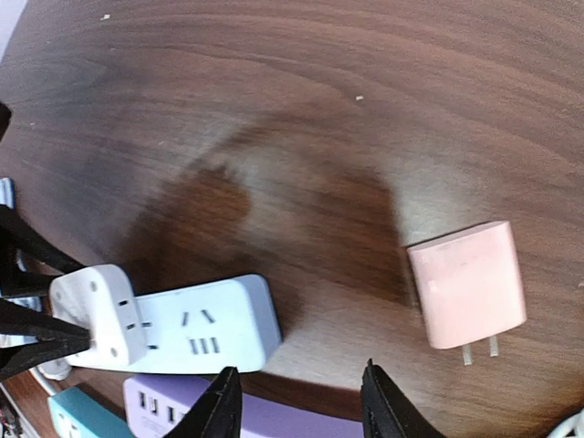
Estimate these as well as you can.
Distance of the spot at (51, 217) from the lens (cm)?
I'd estimate 21.7 centimetres.
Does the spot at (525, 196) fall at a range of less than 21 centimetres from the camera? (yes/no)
yes
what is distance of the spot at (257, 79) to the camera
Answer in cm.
Maybe 16.0 centimetres.
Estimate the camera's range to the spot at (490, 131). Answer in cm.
Somewhere near 12.5 centimetres.
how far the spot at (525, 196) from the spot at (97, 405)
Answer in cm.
It comes to 33.8 centimetres.
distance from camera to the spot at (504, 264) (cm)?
I'd say 9.8 centimetres.
